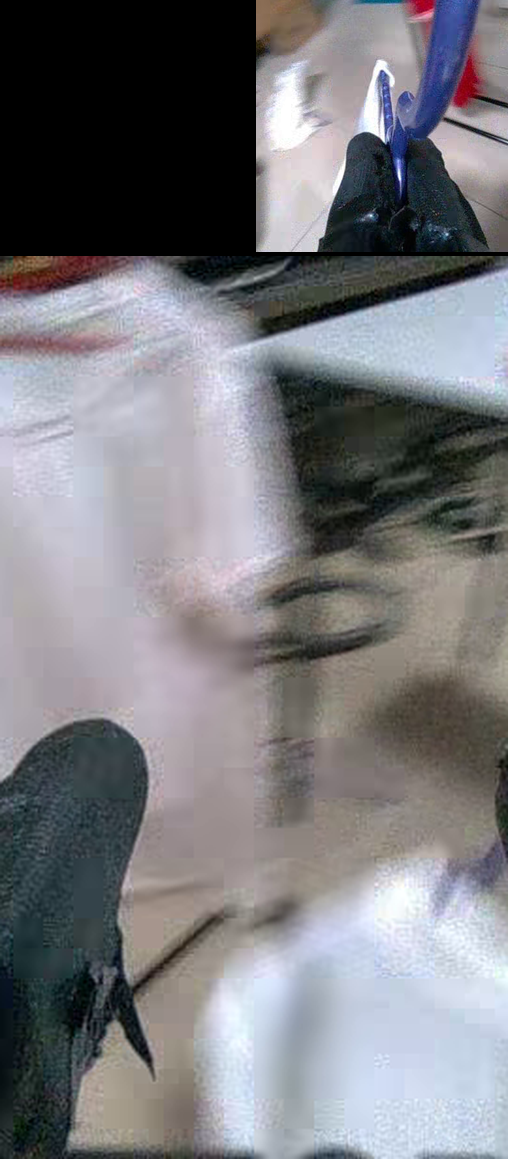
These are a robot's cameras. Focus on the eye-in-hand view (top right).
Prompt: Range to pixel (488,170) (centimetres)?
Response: From the viewpoint of this photo, pixel (488,170) is 84.2 centimetres away.

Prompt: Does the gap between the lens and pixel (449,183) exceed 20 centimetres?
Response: no

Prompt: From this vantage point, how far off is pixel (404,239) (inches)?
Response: The z-distance from the camera to pixel (404,239) is 2.5 inches.

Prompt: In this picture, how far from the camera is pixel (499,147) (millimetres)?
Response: The camera sees pixel (499,147) at a depth of 873 millimetres.

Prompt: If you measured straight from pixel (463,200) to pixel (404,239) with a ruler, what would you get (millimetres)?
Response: From pixel (463,200) to pixel (404,239) it is 18 millimetres.

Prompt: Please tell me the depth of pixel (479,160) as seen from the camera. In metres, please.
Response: Along the camera's viewing axis, pixel (479,160) is 0.863 metres out.

